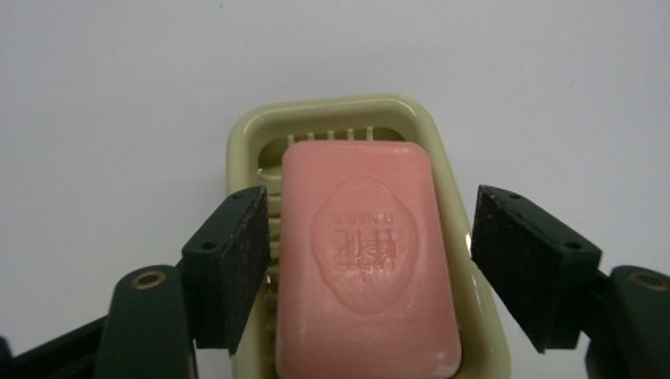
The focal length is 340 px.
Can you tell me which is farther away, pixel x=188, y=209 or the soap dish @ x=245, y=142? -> pixel x=188, y=209
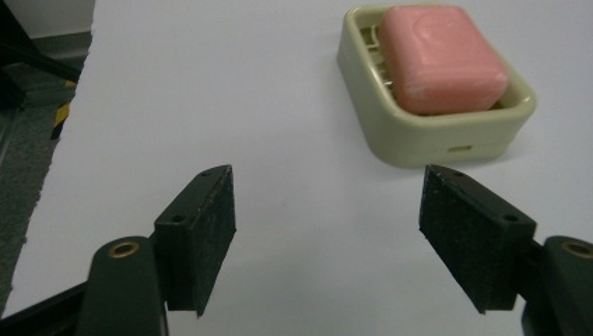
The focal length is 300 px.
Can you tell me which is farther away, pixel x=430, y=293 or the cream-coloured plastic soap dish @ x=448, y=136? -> cream-coloured plastic soap dish @ x=448, y=136
